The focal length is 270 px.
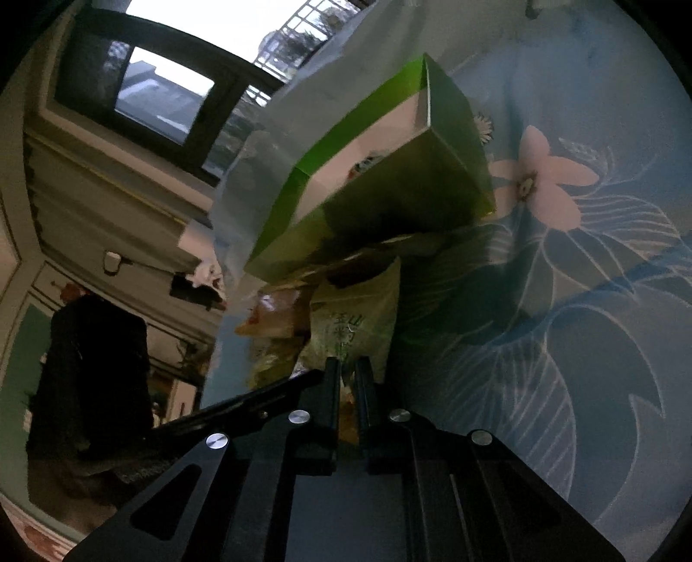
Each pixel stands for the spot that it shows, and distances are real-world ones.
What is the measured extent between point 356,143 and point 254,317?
256mm

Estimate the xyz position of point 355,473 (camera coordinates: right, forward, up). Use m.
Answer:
(0.006, 0.127, -0.101)

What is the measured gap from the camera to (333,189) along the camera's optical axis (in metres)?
0.374

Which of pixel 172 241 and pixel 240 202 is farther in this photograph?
pixel 172 241

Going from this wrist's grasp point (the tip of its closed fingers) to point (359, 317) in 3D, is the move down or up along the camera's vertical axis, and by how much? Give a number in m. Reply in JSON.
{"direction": "up", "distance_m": 0.025}

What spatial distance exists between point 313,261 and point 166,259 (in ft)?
5.390

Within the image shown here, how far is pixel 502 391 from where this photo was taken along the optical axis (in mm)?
92

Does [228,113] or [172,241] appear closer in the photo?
[228,113]

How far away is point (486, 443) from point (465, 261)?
0.345ft

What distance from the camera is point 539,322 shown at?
91mm

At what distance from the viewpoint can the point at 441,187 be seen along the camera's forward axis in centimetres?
13.4

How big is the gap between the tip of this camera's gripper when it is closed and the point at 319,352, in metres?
0.017

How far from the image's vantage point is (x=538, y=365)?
3.32 inches

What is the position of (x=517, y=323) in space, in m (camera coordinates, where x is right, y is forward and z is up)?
(0.076, 0.100, -0.012)

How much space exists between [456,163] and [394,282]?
0.235 ft

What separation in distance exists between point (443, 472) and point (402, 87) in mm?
333

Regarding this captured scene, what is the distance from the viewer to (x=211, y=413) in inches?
3.70

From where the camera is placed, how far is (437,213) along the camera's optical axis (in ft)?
0.500

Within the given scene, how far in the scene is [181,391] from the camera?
177.2 centimetres

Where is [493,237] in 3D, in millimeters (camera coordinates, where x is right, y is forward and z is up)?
(83, 131, 32)

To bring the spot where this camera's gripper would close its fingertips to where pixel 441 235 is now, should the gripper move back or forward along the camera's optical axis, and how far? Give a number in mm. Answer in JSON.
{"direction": "forward", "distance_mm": 31}

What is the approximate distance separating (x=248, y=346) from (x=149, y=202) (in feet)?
4.187

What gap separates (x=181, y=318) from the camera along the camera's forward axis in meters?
2.063

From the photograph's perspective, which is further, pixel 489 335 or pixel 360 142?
pixel 360 142

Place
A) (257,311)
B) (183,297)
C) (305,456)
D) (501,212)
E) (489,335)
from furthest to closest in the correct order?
(183,297)
(257,311)
(501,212)
(489,335)
(305,456)

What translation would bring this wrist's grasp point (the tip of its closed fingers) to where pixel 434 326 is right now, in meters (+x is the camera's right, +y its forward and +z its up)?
(0.048, 0.010, 0.019)

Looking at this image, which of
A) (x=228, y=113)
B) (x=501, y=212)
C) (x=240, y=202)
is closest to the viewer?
(x=501, y=212)
